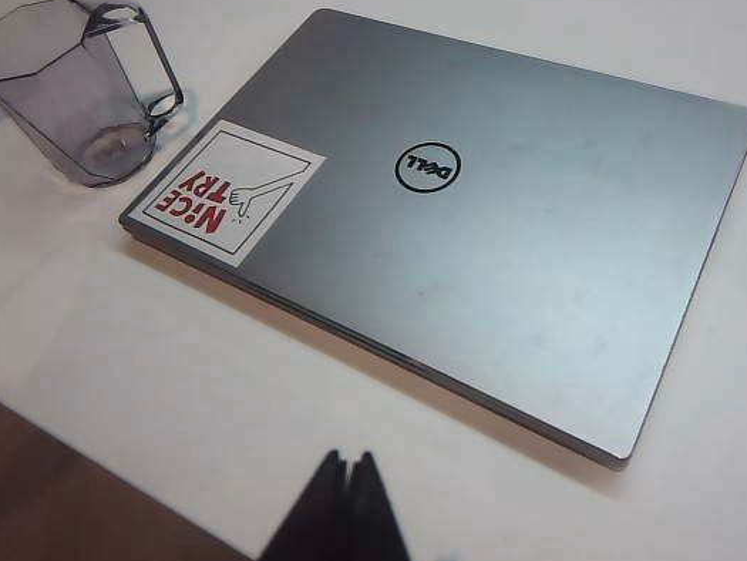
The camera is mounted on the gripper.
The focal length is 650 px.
How much is the width of the white-and-red sticker at pixel <228, 190> (cm)? Just the number. 8.9
